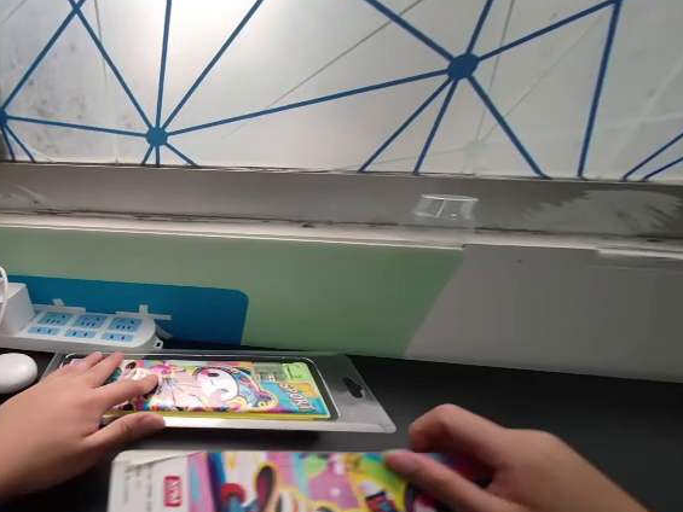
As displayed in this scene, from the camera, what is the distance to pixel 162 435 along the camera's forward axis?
0.839 ft

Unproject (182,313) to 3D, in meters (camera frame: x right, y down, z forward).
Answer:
(-0.171, 0.085, 0.413)

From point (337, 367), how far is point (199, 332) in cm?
16.6

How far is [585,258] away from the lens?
1.579 ft

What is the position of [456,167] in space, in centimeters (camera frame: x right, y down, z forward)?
(9.8, -11.0, 47.7)

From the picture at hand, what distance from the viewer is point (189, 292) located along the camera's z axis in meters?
0.407

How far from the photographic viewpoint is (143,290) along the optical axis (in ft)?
1.283

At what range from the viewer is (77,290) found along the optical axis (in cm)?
36.9

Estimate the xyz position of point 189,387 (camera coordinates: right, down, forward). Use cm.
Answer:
(-11.7, 14.6, 29.0)

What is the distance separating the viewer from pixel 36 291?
352mm

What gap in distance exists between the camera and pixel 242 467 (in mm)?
194

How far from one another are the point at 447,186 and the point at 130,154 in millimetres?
327

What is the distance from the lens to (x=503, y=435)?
0.247 m

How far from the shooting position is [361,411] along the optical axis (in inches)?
12.65
